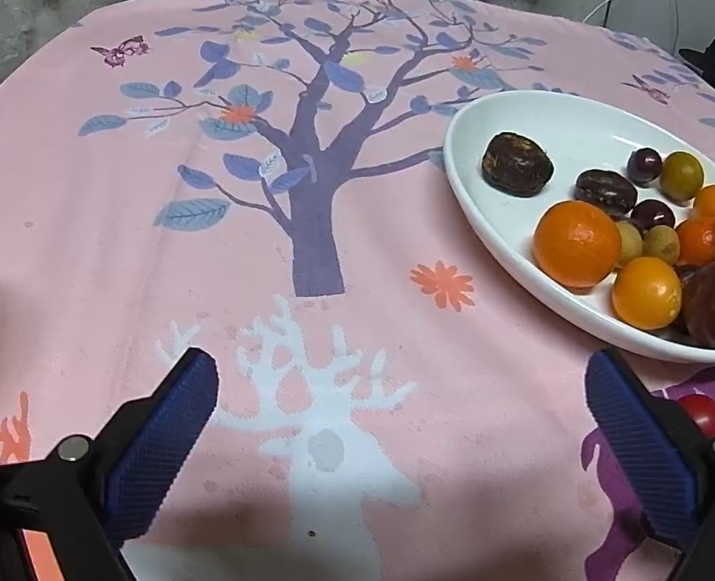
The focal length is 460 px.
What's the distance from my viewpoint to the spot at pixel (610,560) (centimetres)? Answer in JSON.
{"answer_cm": 13}

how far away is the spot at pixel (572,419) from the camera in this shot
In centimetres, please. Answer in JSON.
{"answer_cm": 17}

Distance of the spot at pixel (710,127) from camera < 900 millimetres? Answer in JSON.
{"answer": true}

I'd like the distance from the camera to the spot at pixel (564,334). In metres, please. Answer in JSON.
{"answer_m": 0.20}

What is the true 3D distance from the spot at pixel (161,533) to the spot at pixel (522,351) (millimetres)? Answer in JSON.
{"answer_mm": 169}

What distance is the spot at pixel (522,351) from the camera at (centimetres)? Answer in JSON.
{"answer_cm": 20}

